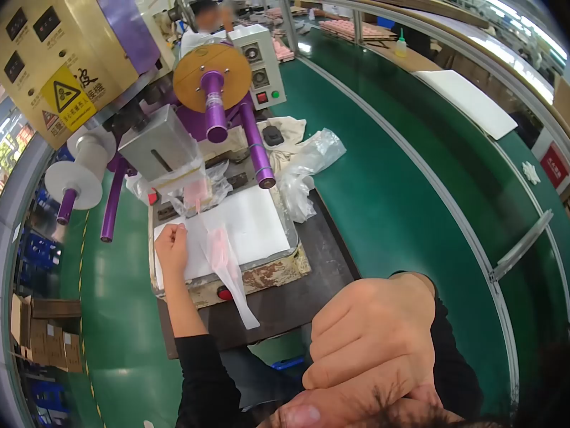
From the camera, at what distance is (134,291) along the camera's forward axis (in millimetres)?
1862

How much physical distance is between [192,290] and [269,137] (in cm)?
47.2

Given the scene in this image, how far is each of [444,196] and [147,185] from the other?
0.739 metres

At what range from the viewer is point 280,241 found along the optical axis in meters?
0.470

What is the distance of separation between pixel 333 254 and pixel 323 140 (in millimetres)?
285

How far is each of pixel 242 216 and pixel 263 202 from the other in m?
0.059

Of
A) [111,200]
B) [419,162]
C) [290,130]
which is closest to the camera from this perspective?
[111,200]

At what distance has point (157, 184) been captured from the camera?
426 millimetres

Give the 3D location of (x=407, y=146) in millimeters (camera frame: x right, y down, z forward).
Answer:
(365, -197, 555)

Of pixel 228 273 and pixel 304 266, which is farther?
pixel 304 266

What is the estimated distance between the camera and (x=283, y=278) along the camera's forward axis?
0.499 metres

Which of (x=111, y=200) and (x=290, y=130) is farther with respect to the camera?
(x=290, y=130)

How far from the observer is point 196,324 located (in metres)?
0.404

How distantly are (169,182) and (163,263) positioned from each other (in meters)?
0.180

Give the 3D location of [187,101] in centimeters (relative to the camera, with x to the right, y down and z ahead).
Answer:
(-18.2, -21.4, 34.8)

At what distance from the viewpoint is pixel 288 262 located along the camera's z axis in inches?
18.67

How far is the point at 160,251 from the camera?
0.416 metres

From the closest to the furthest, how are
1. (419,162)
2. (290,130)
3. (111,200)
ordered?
(111,200), (419,162), (290,130)

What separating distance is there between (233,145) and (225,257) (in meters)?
0.345

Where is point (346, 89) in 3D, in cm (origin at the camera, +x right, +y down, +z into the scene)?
(24.4, -47.6, 72.8)

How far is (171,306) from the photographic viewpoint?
1.305ft

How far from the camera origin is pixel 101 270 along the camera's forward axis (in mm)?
1579

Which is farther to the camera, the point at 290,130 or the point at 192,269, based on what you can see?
the point at 290,130
